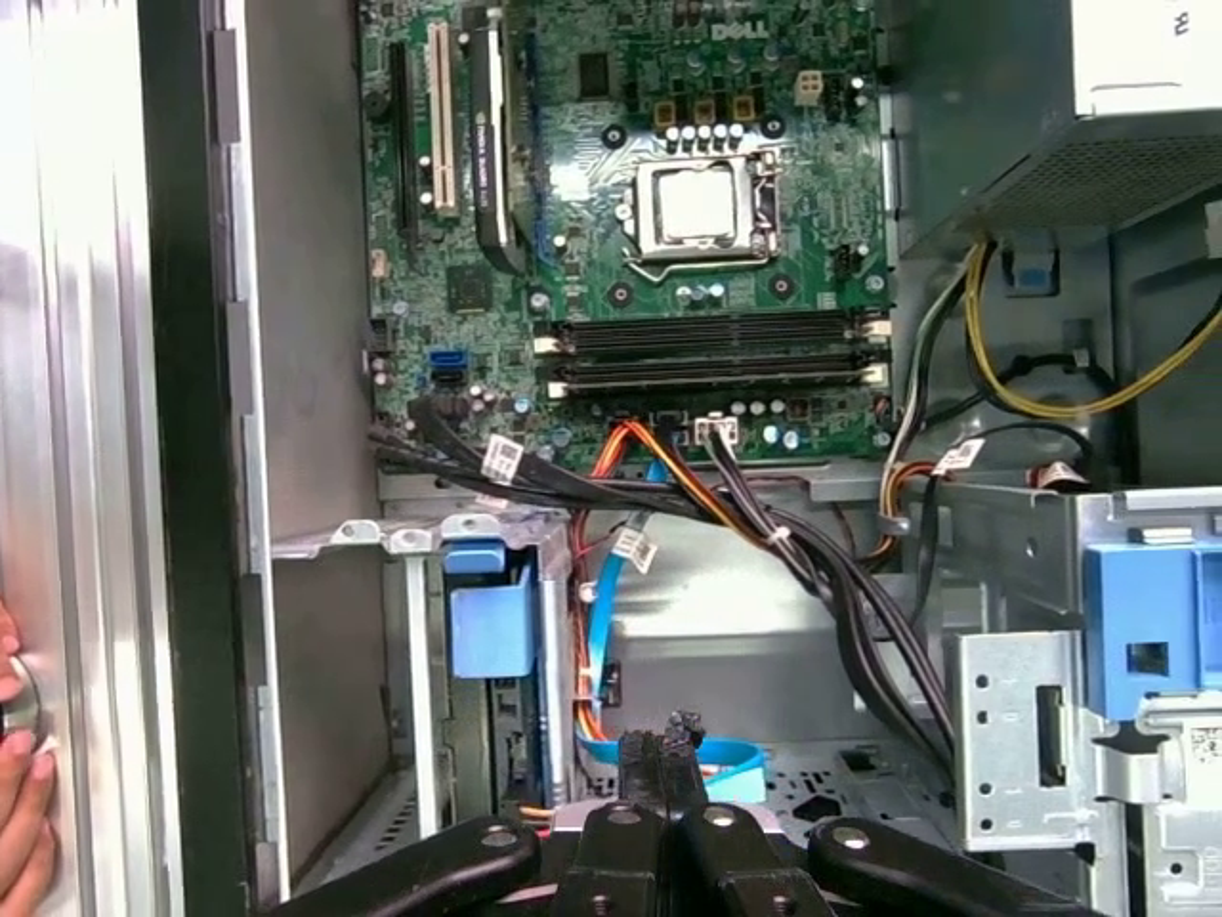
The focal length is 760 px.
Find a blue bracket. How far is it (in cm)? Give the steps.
Location: (1152, 597)
Edges: (1153, 547), (1153, 694)
Span in the image = 694 - 547 = 147 px
Real span ≈ 3.9 cm
Distance from the camera = focal length × real span / span in the image = 760 × 3.9 / 147 = 20.2 cm
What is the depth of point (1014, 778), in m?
0.21
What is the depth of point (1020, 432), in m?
0.35
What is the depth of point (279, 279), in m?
0.28
